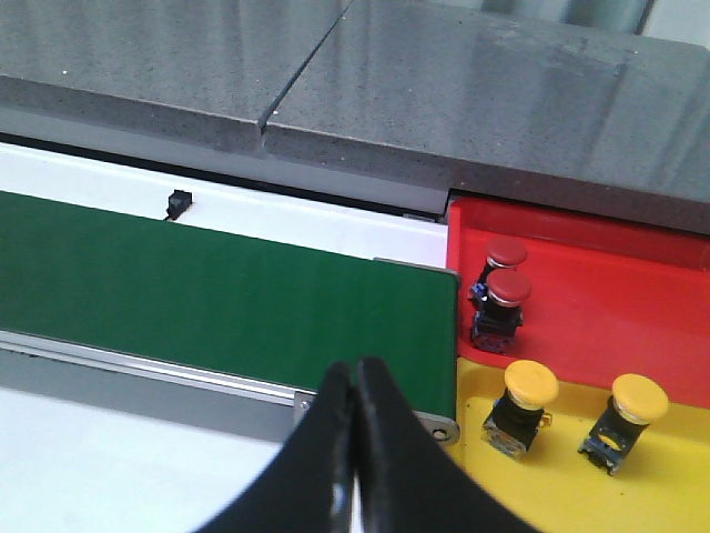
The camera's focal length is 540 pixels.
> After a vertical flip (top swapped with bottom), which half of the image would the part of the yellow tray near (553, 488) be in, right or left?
right
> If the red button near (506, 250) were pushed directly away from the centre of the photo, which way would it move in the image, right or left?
right
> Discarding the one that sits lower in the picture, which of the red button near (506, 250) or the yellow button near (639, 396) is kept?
the red button
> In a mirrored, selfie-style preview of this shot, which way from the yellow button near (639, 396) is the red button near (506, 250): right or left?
right
